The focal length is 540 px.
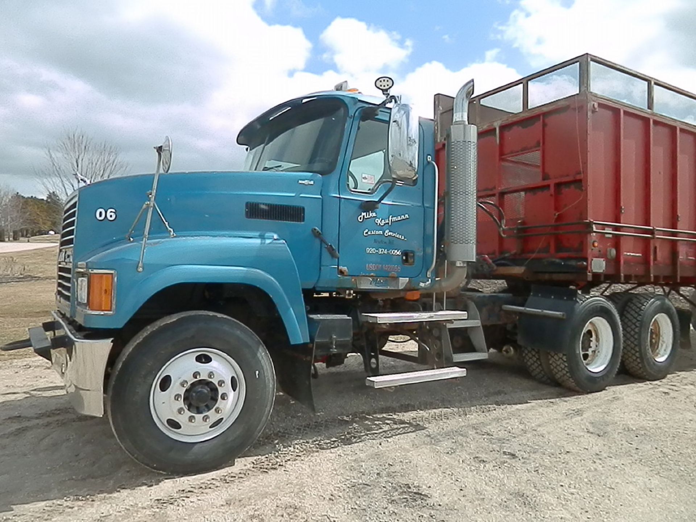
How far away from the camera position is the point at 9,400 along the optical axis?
533cm

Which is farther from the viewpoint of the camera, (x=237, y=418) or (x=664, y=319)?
(x=664, y=319)

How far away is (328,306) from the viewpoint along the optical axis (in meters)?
4.86

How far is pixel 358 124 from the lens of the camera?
462 cm

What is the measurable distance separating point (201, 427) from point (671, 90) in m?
7.03

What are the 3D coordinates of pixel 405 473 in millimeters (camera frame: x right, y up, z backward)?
(390, -1433, -3639)

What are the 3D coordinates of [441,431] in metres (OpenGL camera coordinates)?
(0.78, -1.43, -4.52)

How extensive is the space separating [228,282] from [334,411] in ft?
6.24

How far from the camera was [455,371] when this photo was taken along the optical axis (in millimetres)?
4887

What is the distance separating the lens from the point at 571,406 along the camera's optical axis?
5406 millimetres

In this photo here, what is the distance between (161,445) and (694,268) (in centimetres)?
711

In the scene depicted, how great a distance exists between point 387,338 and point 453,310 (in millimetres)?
783

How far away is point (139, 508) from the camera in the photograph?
312cm

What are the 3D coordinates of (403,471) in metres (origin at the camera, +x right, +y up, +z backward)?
(0.38, -1.43, -3.68)

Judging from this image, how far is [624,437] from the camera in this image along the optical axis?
4.44m

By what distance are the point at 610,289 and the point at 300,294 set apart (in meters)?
4.88

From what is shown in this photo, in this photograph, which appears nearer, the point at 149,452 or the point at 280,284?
the point at 149,452

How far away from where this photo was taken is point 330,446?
4152 mm

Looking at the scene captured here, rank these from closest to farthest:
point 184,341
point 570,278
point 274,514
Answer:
point 274,514, point 184,341, point 570,278

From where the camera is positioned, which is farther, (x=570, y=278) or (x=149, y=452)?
(x=570, y=278)

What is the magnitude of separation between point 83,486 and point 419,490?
2125 mm

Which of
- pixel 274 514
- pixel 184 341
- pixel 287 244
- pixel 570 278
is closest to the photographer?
pixel 274 514

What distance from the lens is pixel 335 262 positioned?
4.55 metres
